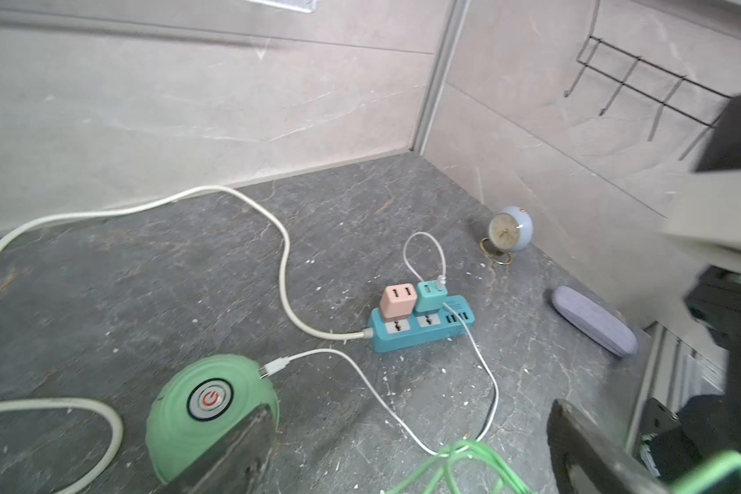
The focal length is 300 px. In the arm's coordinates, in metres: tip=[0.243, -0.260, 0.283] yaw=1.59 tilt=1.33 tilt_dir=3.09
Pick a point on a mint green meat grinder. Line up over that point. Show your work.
Mint green meat grinder: pixel (209, 409)
Going straight down, the gripper lands: below the image
Error right in the image ≈ -0.112 m
Error up in the image ≈ 0.056 m
Image right, in the arm's axes = (cos(yaw), sin(yaw)) = (cos(1.59), sin(1.59)) = (-0.019, 1.000)
Image up, in the arm's axes = (-sin(yaw), cos(yaw)) = (-1.000, -0.019)
Move = error right × image right + error up × image up = -0.112 × (-0.019, 1.000) + 0.056 × (-1.000, -0.019) = (-0.054, -0.113) m
New position = tip + move = (0.243, -0.260) + (-0.054, -0.113) = (0.189, -0.373) m
Length of the move = √((-0.054)² + (-0.113)²) = 0.125 m
Lined up before moving (within 0.02 m)? 0.125 ≥ 0.02, so no
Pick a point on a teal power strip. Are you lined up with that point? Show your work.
Teal power strip: pixel (417, 329)
Going straight down, the gripper lands: below the image
Error right in the image ≈ 0.072 m
Error up in the image ≈ 0.210 m
Image right, in the arm's axes = (cos(yaw), sin(yaw)) = (cos(1.59), sin(1.59)) = (-0.019, 1.000)
Image up, in the arm's axes = (-sin(yaw), cos(yaw)) = (-1.000, -0.019)
Move = error right × image right + error up × image up = 0.072 × (-0.019, 1.000) + 0.210 × (-1.000, -0.019) = (-0.211, 0.068) m
New position = tip + move = (0.243, -0.260) + (-0.211, 0.068) = (0.032, -0.192) m
Length of the move = √((-0.211)² + 0.068²) = 0.222 m
Lined up (within 0.02 m)? 0.222 ≥ 0.02, so no
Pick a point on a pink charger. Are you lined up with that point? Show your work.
Pink charger: pixel (398, 301)
Going straight down, the gripper lands: below the image
Error right in the image ≈ 0.033 m
Error up in the image ≈ 0.211 m
Image right, in the arm's axes = (cos(yaw), sin(yaw)) = (cos(1.59), sin(1.59)) = (-0.019, 1.000)
Image up, in the arm's axes = (-sin(yaw), cos(yaw)) = (-1.000, -0.019)
Move = error right × image right + error up × image up = 0.033 × (-0.019, 1.000) + 0.211 × (-1.000, -0.019) = (-0.212, 0.029) m
New position = tip + move = (0.243, -0.260) + (-0.212, 0.029) = (0.031, -0.231) m
Length of the move = √((-0.212)² + 0.029²) = 0.214 m
Lined up (within 0.02 m)? 0.214 ≥ 0.02, so no
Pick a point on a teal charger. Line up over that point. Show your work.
Teal charger: pixel (430, 297)
Going straight down, the gripper lands: below the image
Error right in the image ≈ 0.078 m
Error up in the image ≈ 0.230 m
Image right, in the arm's axes = (cos(yaw), sin(yaw)) = (cos(1.59), sin(1.59)) = (-0.019, 1.000)
Image up, in the arm's axes = (-sin(yaw), cos(yaw)) = (-1.000, -0.019)
Move = error right × image right + error up × image up = 0.078 × (-0.019, 1.000) + 0.230 × (-1.000, -0.019) = (-0.231, 0.074) m
New position = tip + move = (0.243, -0.260) + (-0.231, 0.074) = (0.012, -0.186) m
Length of the move = √((-0.231)² + 0.074²) = 0.243 m
Lined up before moving (within 0.02 m)? 0.243 ≥ 0.02, so no
